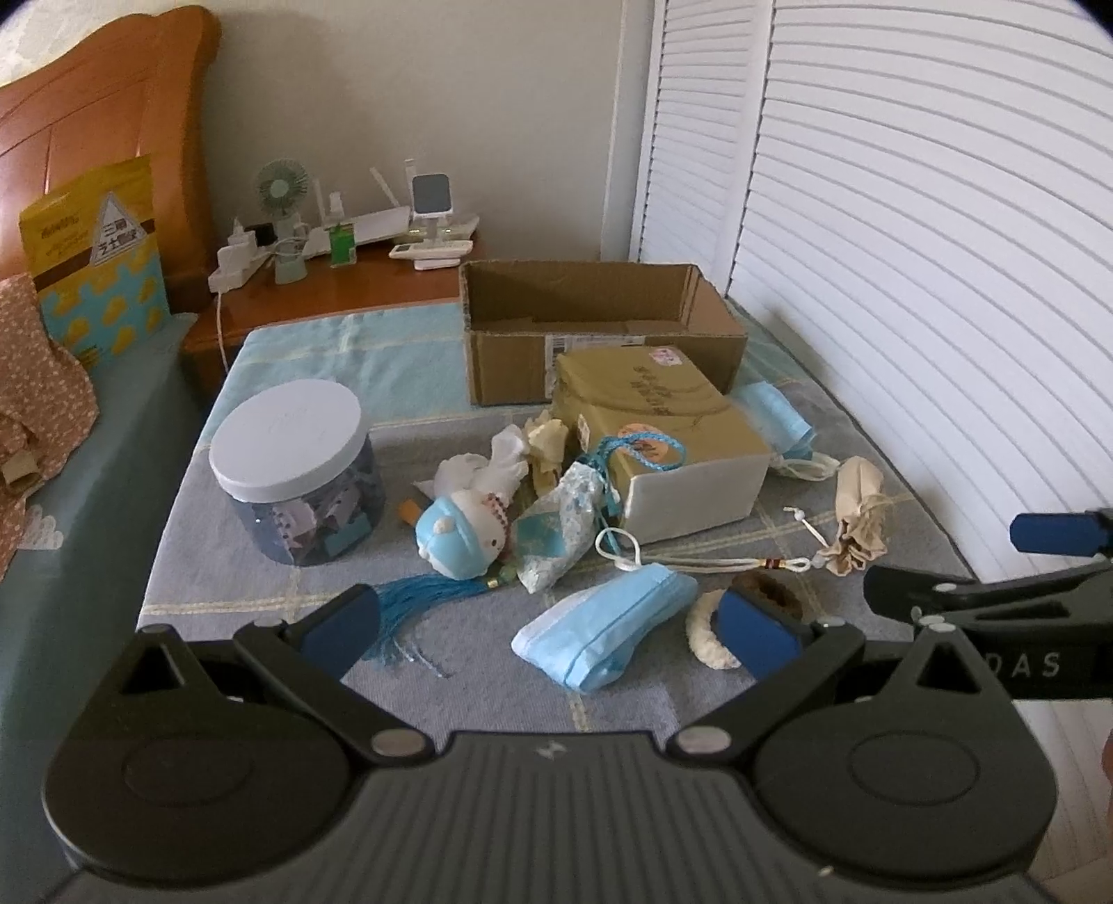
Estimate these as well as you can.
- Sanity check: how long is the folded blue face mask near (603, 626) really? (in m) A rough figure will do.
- Maybe 0.08 m.
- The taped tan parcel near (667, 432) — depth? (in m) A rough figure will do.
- About 0.29 m.
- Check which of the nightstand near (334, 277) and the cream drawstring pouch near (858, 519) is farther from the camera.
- The nightstand, by depth.
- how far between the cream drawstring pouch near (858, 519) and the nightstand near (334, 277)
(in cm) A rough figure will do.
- About 79 cm, straight-line.
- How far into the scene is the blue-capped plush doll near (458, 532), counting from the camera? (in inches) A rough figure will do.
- It's about 10 in away.
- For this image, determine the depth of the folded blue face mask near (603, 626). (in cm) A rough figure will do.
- That's 23 cm.
